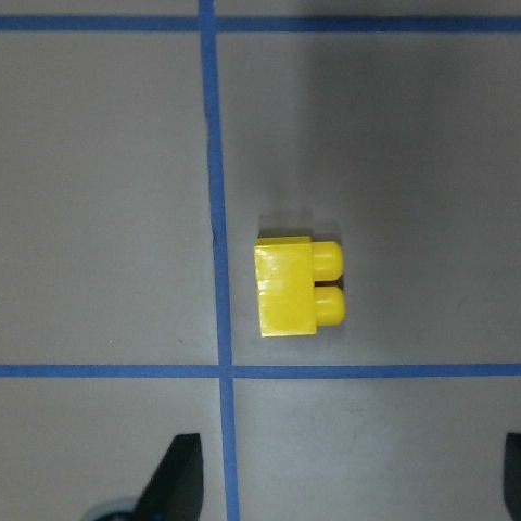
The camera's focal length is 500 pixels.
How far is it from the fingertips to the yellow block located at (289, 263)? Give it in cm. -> 17 centimetres
